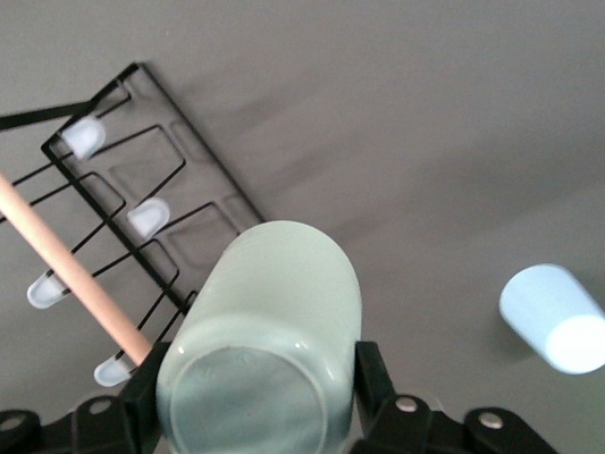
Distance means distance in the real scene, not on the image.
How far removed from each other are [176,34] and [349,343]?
1.113 ft

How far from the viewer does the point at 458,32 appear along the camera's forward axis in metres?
0.373

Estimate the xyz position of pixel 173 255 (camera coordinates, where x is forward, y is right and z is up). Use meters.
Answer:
(0.451, -0.134, -0.030)

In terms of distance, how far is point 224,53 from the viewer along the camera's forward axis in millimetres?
383

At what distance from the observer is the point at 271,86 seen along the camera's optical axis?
39.2cm

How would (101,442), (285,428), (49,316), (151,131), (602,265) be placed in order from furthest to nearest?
(49,316)
(602,265)
(151,131)
(285,428)
(101,442)

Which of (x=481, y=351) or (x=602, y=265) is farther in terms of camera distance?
(x=481, y=351)

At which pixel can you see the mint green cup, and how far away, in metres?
[260, 353], 0.116 metres

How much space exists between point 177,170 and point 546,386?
0.456 meters

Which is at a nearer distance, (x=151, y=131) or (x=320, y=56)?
(x=320, y=56)

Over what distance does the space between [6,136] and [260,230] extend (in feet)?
1.175

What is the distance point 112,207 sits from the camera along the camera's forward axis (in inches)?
16.96

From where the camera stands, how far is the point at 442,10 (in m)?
0.367

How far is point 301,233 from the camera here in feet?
0.623

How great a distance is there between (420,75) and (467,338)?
27.7 centimetres

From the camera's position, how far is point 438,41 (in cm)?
37.5

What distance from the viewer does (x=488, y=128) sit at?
1.312 feet

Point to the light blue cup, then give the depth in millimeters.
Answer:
[557,318], 383 millimeters

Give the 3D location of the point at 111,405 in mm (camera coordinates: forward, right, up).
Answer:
(113, -50, -47)
